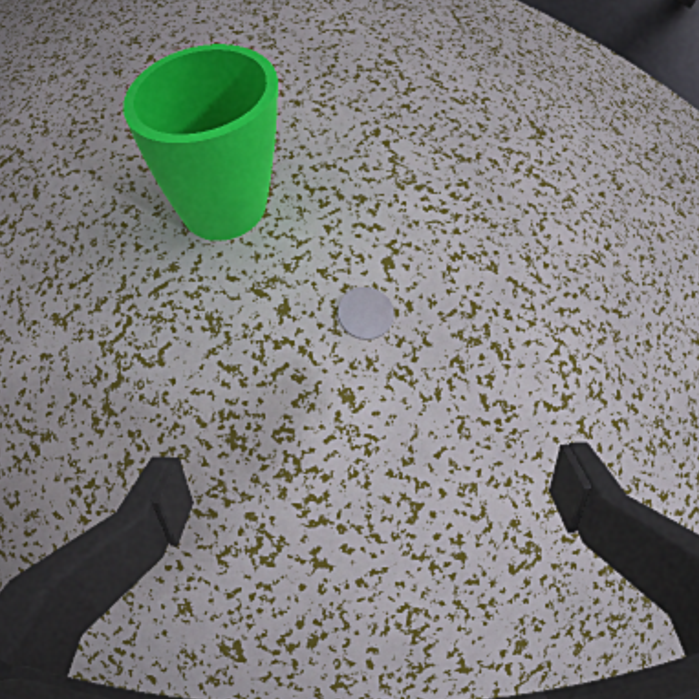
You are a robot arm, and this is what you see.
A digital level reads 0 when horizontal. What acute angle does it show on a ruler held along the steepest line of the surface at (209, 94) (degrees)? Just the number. 86
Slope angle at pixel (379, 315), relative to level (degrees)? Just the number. 0
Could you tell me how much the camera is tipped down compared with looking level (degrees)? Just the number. 70
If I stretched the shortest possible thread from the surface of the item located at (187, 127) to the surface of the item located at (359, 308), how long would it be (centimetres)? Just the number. 5.4
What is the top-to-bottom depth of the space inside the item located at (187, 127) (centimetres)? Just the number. 7.0
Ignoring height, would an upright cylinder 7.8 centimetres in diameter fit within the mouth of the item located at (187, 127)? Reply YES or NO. NO
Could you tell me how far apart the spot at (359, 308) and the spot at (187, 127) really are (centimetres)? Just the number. 11.1
